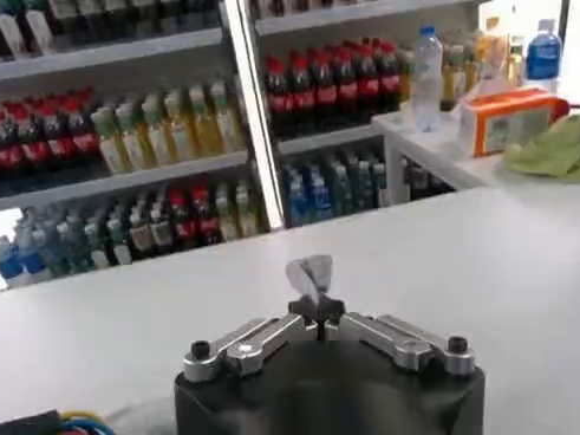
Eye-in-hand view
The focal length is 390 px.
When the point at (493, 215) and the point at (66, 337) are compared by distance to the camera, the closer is the point at (66, 337).
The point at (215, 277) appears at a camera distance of 18in.
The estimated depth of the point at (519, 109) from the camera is 26in.
